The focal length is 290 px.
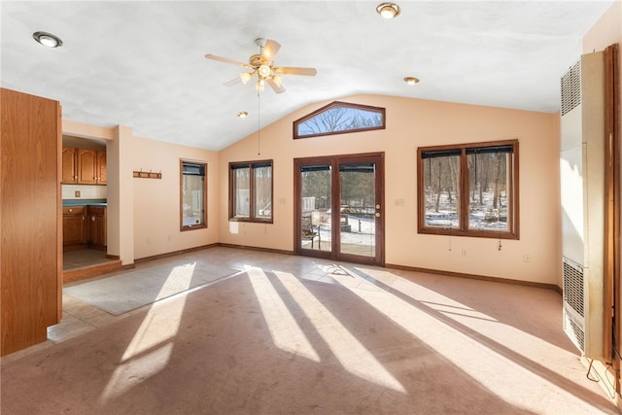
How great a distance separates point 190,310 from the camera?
334cm

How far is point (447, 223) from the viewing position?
489 centimetres

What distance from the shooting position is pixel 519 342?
8.67ft

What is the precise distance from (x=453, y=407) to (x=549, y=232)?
3.59 meters

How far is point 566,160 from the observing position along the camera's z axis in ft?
7.72

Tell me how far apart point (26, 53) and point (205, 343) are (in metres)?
3.57

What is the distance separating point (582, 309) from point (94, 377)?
364 centimetres

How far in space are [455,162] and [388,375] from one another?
379 cm

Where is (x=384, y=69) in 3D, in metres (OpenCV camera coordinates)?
(0.98, -1.84, 3.82)

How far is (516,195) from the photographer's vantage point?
171 inches

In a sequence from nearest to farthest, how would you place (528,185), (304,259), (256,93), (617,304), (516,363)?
(617,304), (516,363), (528,185), (256,93), (304,259)

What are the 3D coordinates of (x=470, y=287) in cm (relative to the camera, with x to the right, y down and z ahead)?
(236, 118, 423)

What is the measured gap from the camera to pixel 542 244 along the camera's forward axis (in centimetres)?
421

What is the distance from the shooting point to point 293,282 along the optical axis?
447cm

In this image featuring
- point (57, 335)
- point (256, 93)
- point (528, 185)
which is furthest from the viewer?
point (256, 93)

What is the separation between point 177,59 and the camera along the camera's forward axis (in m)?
3.59

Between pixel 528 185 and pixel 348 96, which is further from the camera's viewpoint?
pixel 348 96

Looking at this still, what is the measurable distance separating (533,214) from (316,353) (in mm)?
3891

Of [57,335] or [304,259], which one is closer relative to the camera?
[57,335]

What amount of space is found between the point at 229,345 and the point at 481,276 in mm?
4004

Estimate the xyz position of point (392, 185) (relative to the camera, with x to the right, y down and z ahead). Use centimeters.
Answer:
(149, -41, 527)

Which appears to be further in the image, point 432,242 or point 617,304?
point 432,242

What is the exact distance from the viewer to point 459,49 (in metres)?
2.87
